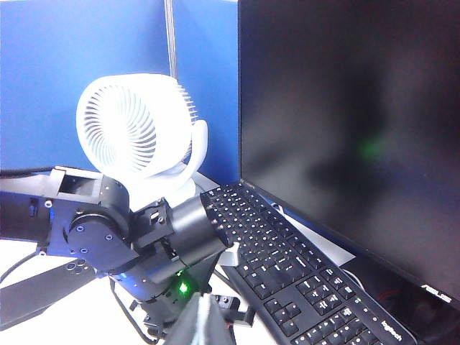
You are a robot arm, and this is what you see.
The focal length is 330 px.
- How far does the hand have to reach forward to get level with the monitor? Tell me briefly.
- The monitor is 27.5 cm ahead.
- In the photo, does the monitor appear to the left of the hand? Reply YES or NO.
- NO
